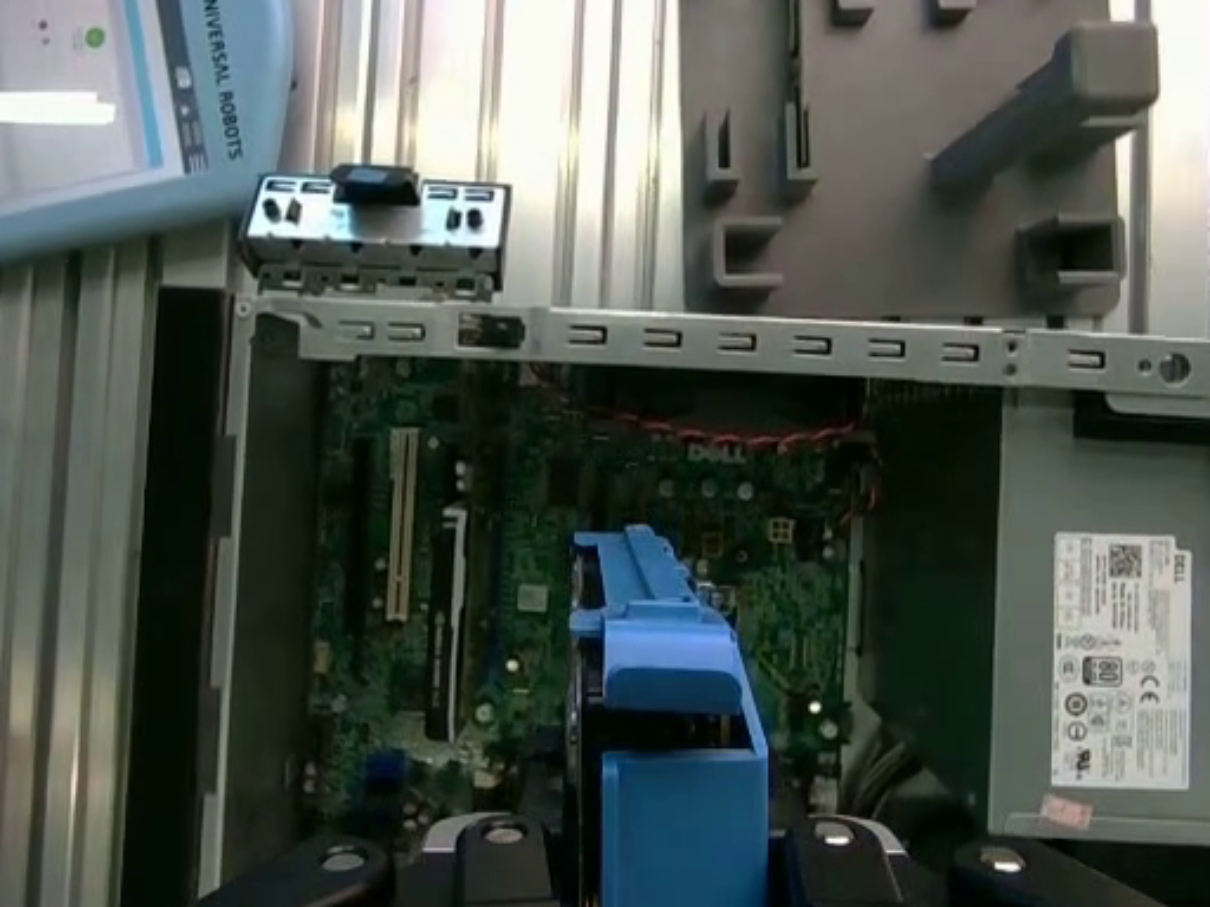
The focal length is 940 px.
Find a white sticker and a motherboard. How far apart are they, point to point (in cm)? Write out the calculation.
White sticker: pixel (1121, 716), depth ≈ 28.3 cm
Motherboard: pixel (464, 471), depth ≈ 36.6 cm
Gap across the image ≈ 22.3 cm
Depth gap = 36.6 − 28.3 = 8.3 cm
Total distance = √(gap across the image² + depth gap²) = √(22.3² + 8.3²) = 23.8 cm
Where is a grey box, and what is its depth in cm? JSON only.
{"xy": [993, 471], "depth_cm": 29.4}
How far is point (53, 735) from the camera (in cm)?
43.9
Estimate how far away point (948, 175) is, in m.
0.432
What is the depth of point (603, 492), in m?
0.426
